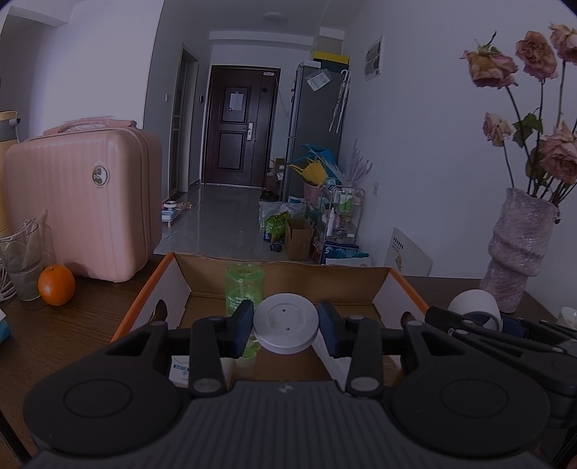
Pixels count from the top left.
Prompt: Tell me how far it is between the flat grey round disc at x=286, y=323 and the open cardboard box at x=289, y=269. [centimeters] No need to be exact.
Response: Roughly 24 centimetres.

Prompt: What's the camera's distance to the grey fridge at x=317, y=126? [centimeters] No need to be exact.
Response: I'd estimate 268 centimetres.

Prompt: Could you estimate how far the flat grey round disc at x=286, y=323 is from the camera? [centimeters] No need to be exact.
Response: About 13 centimetres from the camera.

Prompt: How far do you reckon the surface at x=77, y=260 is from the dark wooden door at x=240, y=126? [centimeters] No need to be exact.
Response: About 433 centimetres, straight-line.

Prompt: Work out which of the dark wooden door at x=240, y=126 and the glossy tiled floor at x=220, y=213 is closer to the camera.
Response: The closer one is the glossy tiled floor.

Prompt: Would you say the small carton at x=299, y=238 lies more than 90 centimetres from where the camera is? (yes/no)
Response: Yes

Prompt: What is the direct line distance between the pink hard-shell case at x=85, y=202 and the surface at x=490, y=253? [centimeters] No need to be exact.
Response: That's roughly 70 centimetres.

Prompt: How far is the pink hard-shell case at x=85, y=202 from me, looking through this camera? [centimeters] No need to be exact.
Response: Close to 30 centimetres.

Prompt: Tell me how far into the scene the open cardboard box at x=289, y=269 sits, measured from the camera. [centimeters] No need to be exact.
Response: 37 centimetres, roughly.

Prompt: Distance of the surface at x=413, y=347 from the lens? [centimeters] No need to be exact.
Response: Maybe 8 centimetres.

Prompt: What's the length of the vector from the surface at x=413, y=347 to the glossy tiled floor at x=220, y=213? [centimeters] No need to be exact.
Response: They're about 327 centimetres apart.

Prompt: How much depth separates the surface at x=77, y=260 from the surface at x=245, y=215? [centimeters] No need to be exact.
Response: by 287 centimetres

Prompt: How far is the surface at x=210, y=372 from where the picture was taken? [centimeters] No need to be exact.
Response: The depth is 7 centimetres.

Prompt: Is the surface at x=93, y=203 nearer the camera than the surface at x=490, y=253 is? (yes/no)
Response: Yes

